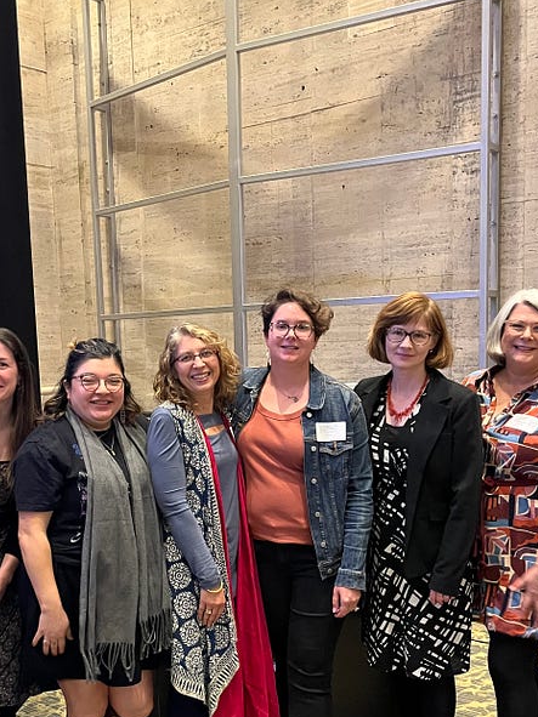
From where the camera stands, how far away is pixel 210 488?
227 centimetres

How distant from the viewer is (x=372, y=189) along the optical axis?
4.79 meters

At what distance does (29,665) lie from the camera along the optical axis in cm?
220

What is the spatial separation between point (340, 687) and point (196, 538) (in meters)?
0.90

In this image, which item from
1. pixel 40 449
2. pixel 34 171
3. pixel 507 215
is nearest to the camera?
pixel 40 449

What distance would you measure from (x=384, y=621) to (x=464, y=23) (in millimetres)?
3265

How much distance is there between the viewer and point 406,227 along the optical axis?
4683mm

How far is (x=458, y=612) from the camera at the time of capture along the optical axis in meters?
2.35

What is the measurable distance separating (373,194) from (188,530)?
3.01 m

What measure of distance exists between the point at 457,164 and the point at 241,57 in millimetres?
1574

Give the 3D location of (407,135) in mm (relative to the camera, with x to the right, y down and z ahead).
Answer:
(728, -1178, 4672)

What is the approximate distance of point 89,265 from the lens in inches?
248

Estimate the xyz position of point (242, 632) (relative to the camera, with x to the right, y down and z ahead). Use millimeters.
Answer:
(-76, 794, 2357)

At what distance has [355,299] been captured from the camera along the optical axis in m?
4.61

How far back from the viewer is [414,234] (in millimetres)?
4658

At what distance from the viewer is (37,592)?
6.95 ft

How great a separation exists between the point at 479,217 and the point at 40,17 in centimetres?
385

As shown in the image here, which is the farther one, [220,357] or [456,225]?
[456,225]

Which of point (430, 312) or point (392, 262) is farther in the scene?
point (392, 262)

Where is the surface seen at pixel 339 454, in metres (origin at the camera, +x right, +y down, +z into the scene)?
(0.19, 0.27, 2.30)

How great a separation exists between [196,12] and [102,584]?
4.38 m

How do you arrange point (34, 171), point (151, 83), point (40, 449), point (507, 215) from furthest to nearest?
point (34, 171) → point (151, 83) → point (507, 215) → point (40, 449)

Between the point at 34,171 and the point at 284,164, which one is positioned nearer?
the point at 284,164
